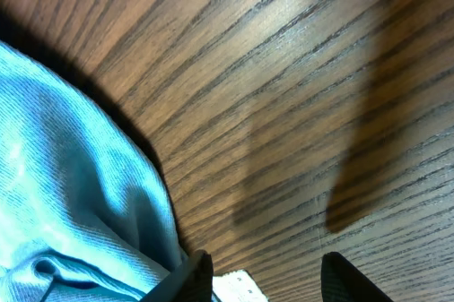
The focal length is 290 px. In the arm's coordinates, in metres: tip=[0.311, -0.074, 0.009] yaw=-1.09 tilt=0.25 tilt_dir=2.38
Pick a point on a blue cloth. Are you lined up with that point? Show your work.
Blue cloth: at (82, 250)
Where the gripper would land: (276, 229)
Error right in the image ≈ -0.063 m
Error up in the image ≈ 0.000 m
Image right, in the arm's axes = (cos(yaw), sin(yaw)) = (cos(-1.09), sin(-1.09)) = (0.462, -0.887)
Image up, in the arm's axes = (-sin(yaw), cos(yaw)) = (0.887, 0.462)
Move = error right × image right + error up × image up = -0.063 × (0.462, -0.887) + 0.000 × (0.887, 0.462) = (-0.029, 0.056) m
New position = tip + move = (0.311, -0.074) + (-0.029, 0.056) = (0.282, -0.018) m
Distance to move = √((-0.029)² + 0.056²) = 0.063 m
Lined up (within 0.02 m)? 0.063 ≥ 0.02, so no
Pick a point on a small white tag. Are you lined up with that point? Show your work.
Small white tag: at (237, 290)
Where the gripper would land: (276, 229)
Error right in the image ≈ -0.018 m
Error up in the image ≈ -0.043 m
Image right, in the arm's axes = (cos(yaw), sin(yaw)) = (cos(-1.09), sin(-1.09)) = (0.462, -0.887)
Image up, in the arm's axes = (-sin(yaw), cos(yaw)) = (0.887, 0.462)
Move = error right × image right + error up × image up = -0.018 × (0.462, -0.887) + (-0.043) × (0.887, 0.462) = (-0.046, -0.004) m
New position = tip + move = (0.311, -0.074) + (-0.046, -0.004) = (0.265, -0.078) m
Distance to move = √((-0.046)² + (-0.004)²) = 0.046 m
Lined up (within 0.02 m)? 0.046 ≥ 0.02, so no
